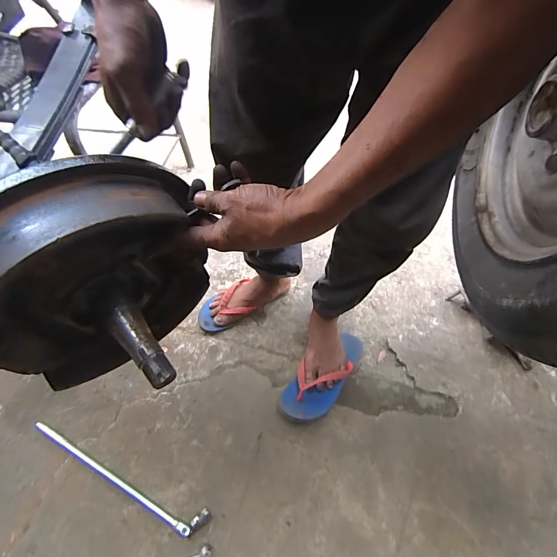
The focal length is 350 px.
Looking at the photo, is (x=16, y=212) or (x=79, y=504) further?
(x=79, y=504)

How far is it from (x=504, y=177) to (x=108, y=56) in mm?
571

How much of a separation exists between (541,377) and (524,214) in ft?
1.74

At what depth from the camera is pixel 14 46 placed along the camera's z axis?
87.9cm

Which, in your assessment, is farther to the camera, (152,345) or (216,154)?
(216,154)

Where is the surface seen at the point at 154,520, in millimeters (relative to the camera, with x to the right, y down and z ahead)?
(-240, 468, 670)

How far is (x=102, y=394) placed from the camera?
813mm

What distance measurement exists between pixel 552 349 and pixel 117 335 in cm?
44.6

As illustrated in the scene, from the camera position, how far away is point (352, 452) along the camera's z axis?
28.79 inches

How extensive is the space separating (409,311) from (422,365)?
154 mm

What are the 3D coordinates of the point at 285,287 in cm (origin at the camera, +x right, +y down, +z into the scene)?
(1.9, 2.5, 95.2)

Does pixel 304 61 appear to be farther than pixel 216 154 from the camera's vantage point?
No

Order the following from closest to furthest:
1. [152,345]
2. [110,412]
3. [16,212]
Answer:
[16,212] < [152,345] < [110,412]

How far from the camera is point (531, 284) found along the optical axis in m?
0.38

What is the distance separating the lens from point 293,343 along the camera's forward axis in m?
0.89

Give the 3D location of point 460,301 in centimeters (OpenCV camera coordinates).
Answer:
(49.2, 6.2, 93.4)

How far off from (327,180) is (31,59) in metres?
0.82

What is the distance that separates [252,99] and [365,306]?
2.099ft

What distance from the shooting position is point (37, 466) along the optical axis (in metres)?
0.73

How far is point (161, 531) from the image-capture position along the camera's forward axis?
0.66 m

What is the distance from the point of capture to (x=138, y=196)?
0.32m

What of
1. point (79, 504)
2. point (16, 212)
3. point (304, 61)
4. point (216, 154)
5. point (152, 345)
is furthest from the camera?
point (79, 504)

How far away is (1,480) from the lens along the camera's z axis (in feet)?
2.35
